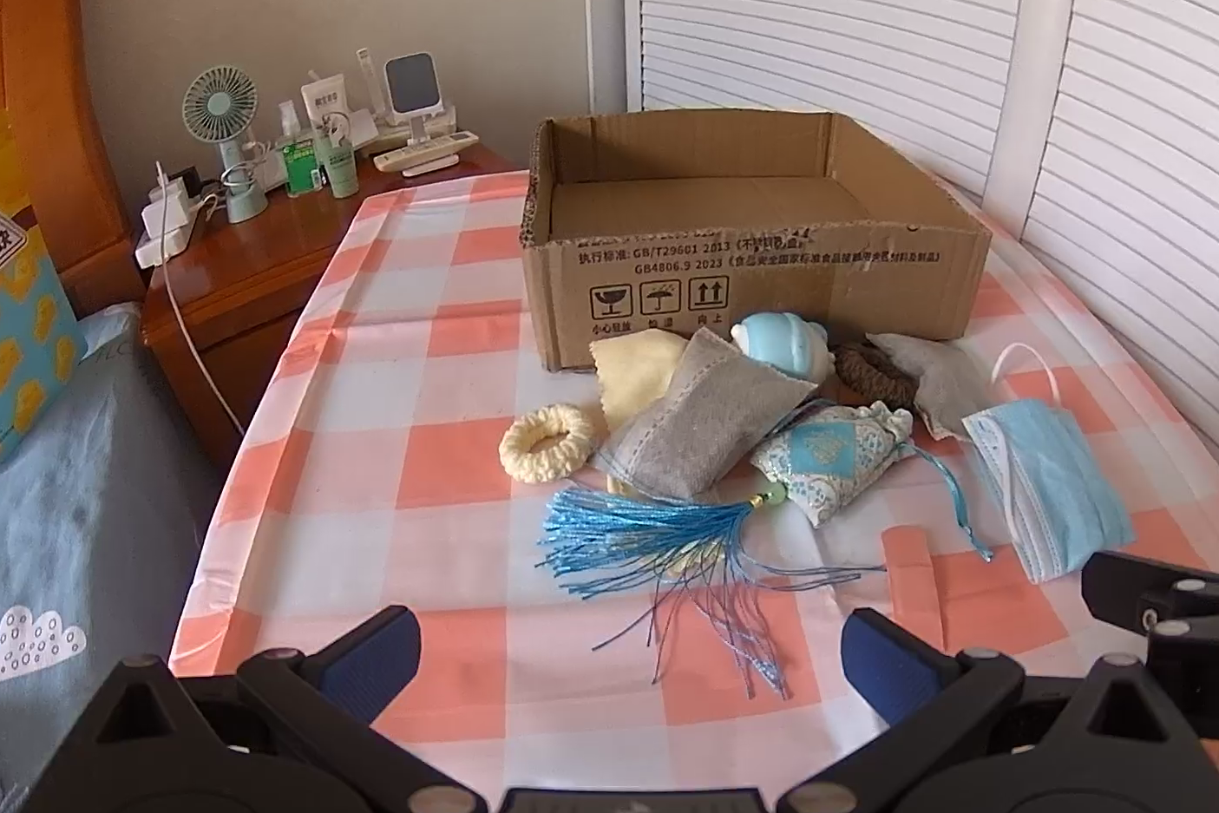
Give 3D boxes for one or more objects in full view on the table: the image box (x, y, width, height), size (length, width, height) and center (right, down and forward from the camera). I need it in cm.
blue patterned sachet: [750, 402, 163, 126], [7.2, 4.2, 2.3], [10.3, 1.9, 27.4] cm

